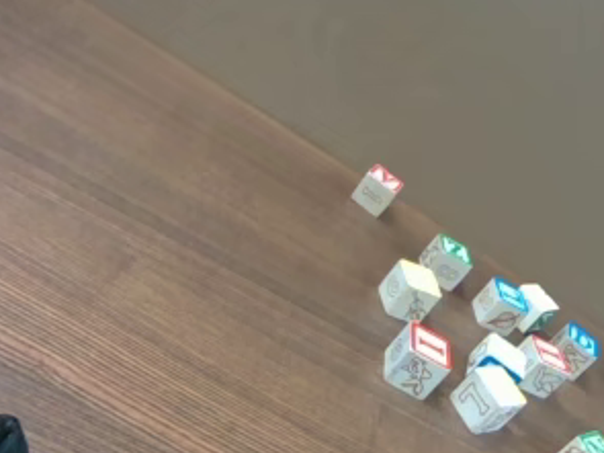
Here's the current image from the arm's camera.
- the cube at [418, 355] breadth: 3.7cm
